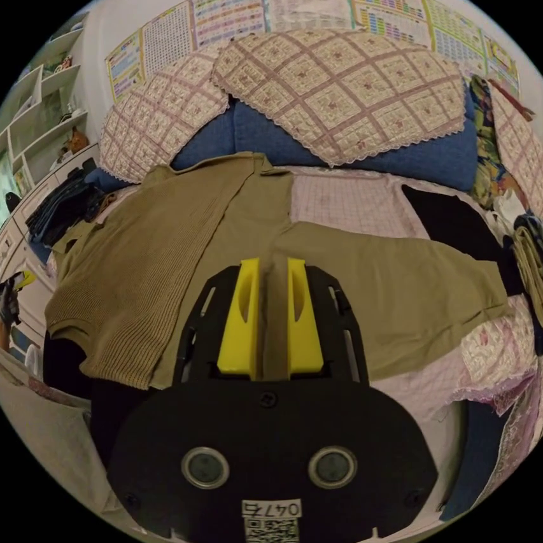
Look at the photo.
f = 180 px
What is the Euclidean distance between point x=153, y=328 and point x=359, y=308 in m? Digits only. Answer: 0.418
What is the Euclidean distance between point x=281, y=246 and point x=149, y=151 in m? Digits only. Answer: 1.085
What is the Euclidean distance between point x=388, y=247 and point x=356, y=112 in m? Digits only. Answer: 0.611
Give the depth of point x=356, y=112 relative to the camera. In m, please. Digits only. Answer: 0.500
